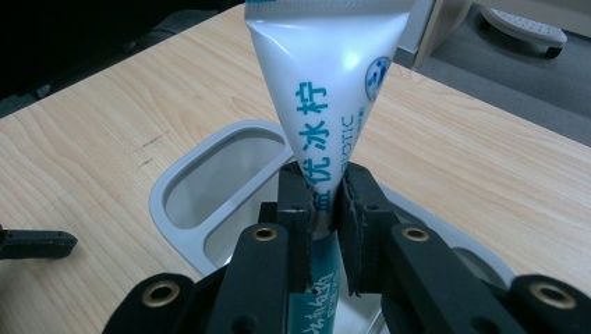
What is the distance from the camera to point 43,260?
0.231 metres

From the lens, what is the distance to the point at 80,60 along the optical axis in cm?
120.7

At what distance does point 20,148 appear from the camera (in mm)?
293

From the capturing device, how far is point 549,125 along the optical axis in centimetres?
117.4

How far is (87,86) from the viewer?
349 millimetres

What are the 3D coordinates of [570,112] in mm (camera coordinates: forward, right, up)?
(1225, 1123, 223)

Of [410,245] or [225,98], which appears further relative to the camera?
[225,98]

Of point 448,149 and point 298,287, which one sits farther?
point 448,149

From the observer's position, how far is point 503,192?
0.882ft

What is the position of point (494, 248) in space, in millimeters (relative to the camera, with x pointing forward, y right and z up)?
(237, 157, -65)

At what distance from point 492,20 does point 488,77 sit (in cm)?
35.0

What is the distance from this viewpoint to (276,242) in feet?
0.223

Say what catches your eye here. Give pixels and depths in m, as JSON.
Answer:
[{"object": "white toothpaste tube", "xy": [328, 89], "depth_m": 0.073}, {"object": "white holder", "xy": [181, 181], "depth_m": 0.147}]

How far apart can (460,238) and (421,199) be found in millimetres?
150

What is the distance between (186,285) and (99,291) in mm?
211

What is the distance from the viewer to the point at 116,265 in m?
0.229

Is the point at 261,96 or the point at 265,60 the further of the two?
the point at 261,96

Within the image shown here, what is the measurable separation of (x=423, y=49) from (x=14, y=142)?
1398mm
